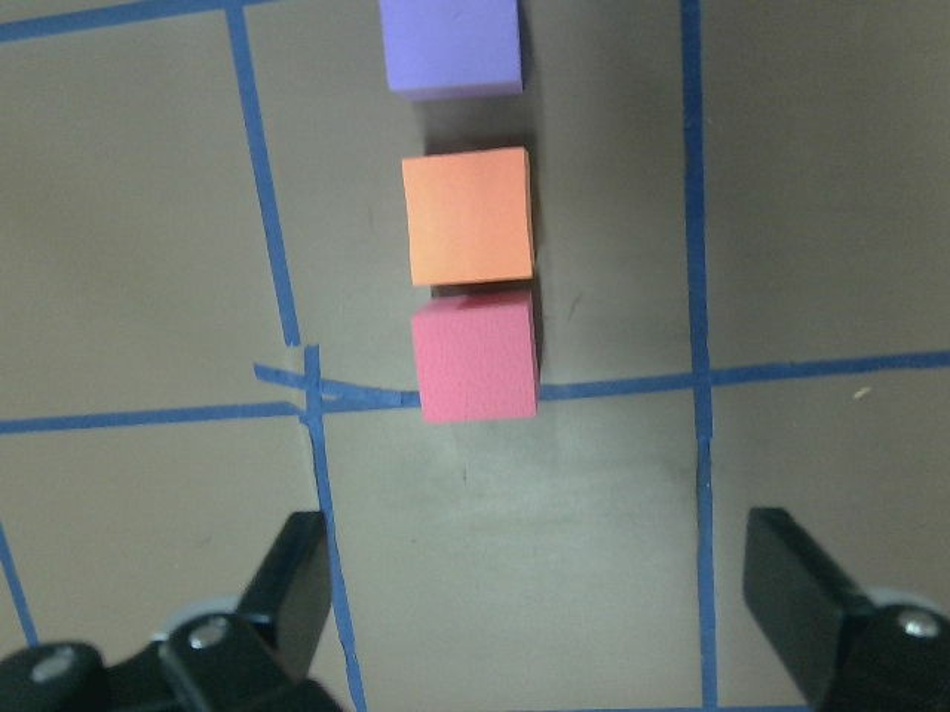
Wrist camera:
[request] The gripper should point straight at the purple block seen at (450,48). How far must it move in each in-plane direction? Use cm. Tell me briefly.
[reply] Adjust 3.2 cm left and 14.0 cm up.
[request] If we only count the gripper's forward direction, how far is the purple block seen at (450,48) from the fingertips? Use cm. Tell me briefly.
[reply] 18.1 cm ahead.
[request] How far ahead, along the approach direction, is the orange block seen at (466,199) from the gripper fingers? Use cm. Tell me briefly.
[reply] Looks like 18.9 cm.
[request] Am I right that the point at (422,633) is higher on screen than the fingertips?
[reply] No.
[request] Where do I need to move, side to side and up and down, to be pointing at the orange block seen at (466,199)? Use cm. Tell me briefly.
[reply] 2.5 cm left and 7.5 cm up, roughly.
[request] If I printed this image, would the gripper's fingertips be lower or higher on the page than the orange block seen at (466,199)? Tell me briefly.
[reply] The gripper's fingertips are lower in the image.
